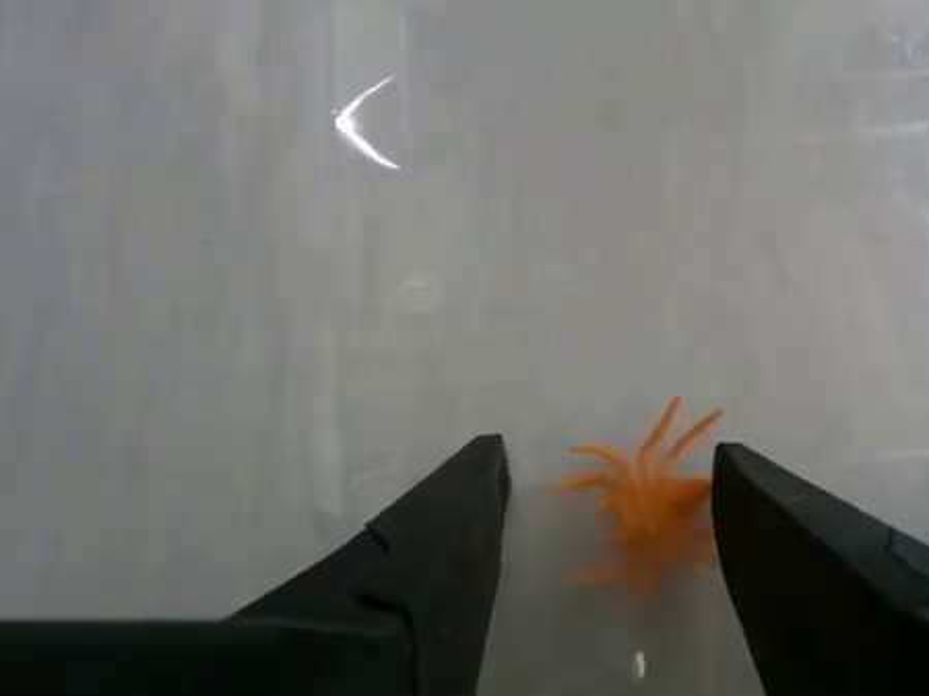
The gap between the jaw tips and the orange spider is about 0.011 m.
